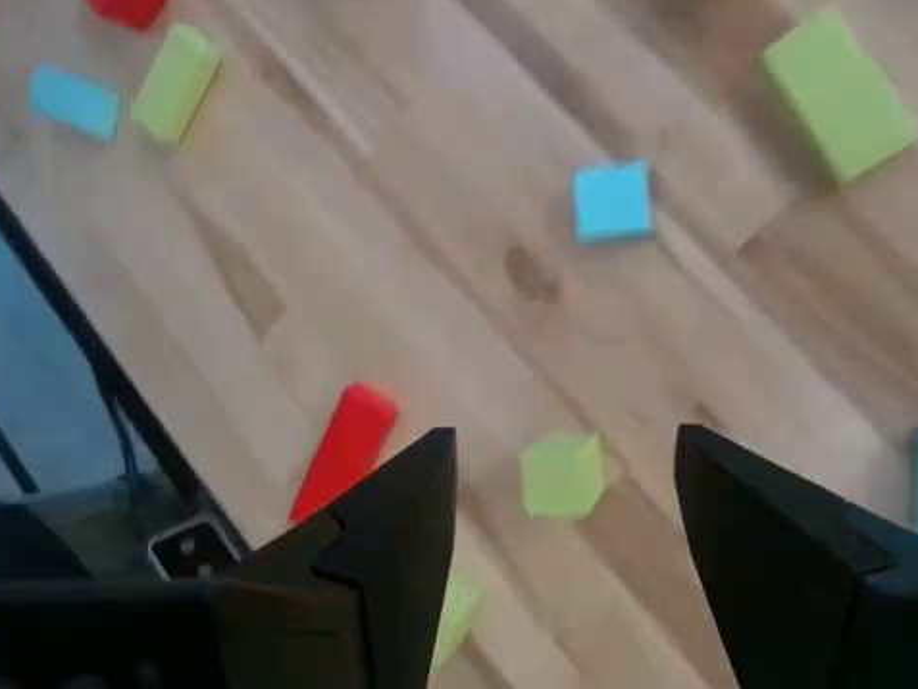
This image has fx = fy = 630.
Which direction, right or left from the camera's perspective, does the yellow-green cube @ column 559, row 474 travel if someone pushes it directly away from the red bar @ column 343, row 453?
A: left
B: right
B
If the yellow-green cube @ column 559, row 474 and the red bar @ column 343, row 453 are sorted by x with reverse=False, which ends up last, the yellow-green cube @ column 559, row 474 or the red bar @ column 343, row 453?
A: the red bar
B: the yellow-green cube
B
